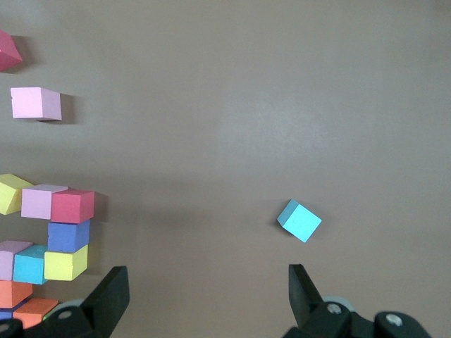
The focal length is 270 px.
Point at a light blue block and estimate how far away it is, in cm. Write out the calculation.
Pixel: (297, 220)
Opposite edges: (283, 209), (313, 231)
Size in pixels = sqrt((313 - 283)^2 + (231 - 209)^2) = 37 px
Actual size ≈ 7.6 cm
Depth = focal length * actual size / size in pixels = 270 * 7.6 / 37 = 55.5 cm
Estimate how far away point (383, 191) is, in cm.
60.7
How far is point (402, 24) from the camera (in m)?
0.579
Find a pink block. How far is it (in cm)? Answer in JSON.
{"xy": [36, 197], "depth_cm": 55.5}
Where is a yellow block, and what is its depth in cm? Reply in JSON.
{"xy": [61, 265], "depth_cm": 56.3}
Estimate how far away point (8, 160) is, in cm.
61.2
